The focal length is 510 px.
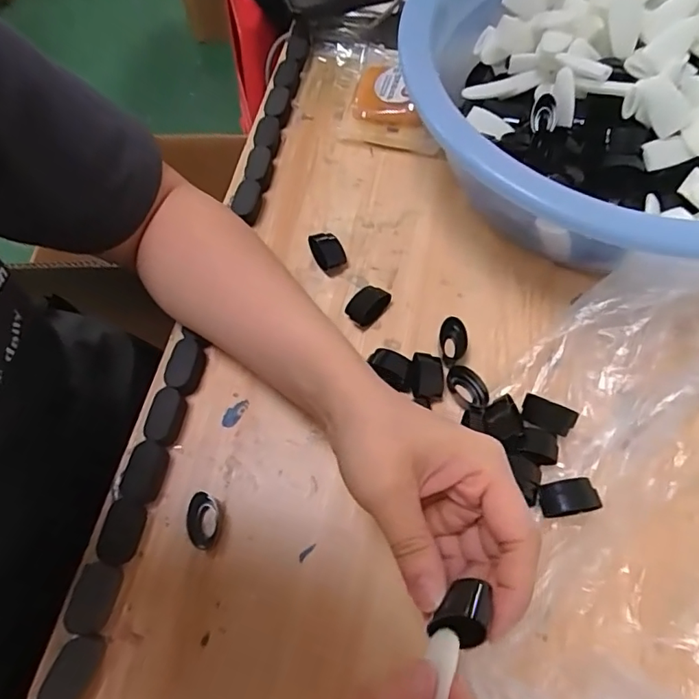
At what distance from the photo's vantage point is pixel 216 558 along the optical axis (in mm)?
314

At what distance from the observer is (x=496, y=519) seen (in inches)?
8.33

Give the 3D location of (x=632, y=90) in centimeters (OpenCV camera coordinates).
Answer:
(22.0, -20.2, 39.4)

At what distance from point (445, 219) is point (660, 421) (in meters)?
0.221

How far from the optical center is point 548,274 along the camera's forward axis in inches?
15.73

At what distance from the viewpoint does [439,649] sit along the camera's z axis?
19.5cm

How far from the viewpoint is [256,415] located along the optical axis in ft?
1.166

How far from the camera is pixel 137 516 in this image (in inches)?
12.47

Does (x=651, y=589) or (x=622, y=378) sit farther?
(x=622, y=378)

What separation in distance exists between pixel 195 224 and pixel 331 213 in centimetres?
13.4

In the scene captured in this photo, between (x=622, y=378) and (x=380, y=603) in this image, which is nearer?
(x=380, y=603)

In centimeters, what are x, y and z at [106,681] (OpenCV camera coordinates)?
(-13.8, 18.8, 28.8)

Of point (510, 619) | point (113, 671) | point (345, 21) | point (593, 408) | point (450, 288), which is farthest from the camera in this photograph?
point (345, 21)

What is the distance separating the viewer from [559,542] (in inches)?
11.85

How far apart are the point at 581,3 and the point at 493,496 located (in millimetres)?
432

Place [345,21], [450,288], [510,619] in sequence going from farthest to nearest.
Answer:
1. [345,21]
2. [450,288]
3. [510,619]

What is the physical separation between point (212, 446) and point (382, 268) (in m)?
0.189

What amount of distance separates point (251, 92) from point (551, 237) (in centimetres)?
91.9

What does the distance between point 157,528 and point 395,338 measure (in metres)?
0.206

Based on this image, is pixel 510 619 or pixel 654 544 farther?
pixel 654 544

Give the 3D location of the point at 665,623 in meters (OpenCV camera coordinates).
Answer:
(0.181, 0.157, 0.291)

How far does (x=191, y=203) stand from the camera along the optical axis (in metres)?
0.346

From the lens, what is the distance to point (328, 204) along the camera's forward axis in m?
0.433
